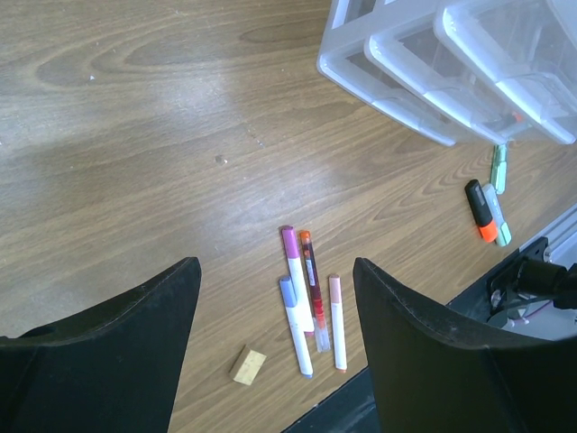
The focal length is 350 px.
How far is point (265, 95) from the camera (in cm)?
31.6
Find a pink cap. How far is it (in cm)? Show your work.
Location: (289, 234)
Edge pixels: (287, 225), (293, 258)
Size in the image = sqrt((293 - 287)**2 + (258 - 225)**2) = 34 px
Actual size ~ 3.4 cm
Depth = focal length * actual size / size in the image = 350 * 3.4 / 34 = 35.0 cm
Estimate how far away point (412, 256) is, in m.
0.47
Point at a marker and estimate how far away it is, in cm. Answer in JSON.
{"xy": [289, 297], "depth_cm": 35.6}
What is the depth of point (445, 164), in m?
0.47
